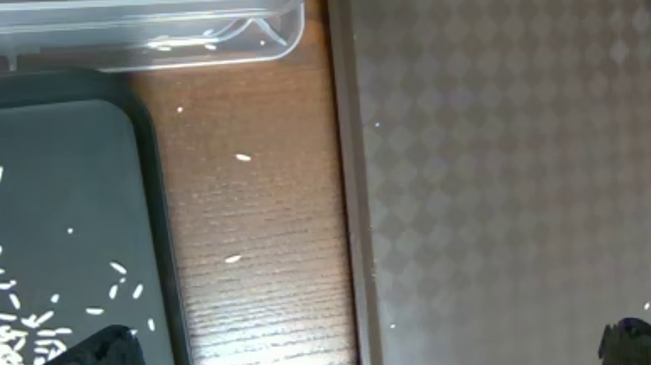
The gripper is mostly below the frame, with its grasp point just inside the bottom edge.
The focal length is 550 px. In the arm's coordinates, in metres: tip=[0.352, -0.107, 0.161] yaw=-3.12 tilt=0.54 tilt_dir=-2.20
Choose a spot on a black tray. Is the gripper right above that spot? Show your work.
Black tray: at (73, 216)
Where the gripper would land: (242, 218)
Error right in the picture: about -0.071 m
Error up in the picture: about 0.005 m
Picture right, in the arm's axes = (cos(yaw), sin(yaw)) = (cos(-3.12), sin(-3.12)) = (-1.000, -0.022)
Picture up, in the arm's axes = (-sin(yaw), cos(yaw)) = (0.022, -1.000)
Move = error right * picture right + error up * picture up = -0.071 * (-1.000, -0.022) + 0.005 * (0.022, -1.000) = (0.071, -0.003) m
Goal = tip + move = (0.352, -0.107) + (0.071, -0.003) = (0.423, -0.110) m
Distance to move = sqrt(0.071^2 + (-0.003)^2) = 0.071 m
Lined up (within 0.02 m)? 0.071 >= 0.02, so no
